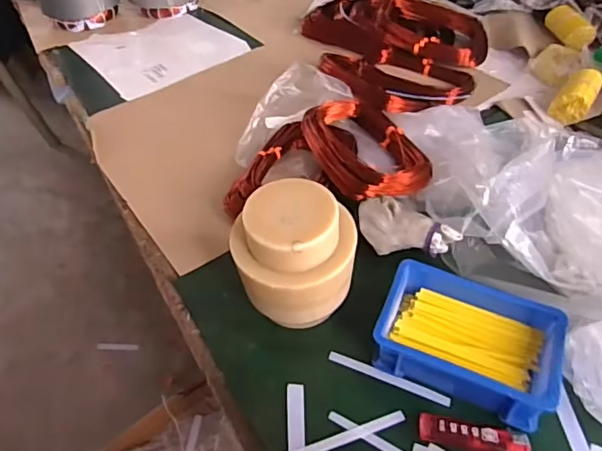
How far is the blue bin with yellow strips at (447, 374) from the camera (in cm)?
46.2
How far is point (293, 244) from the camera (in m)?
0.436
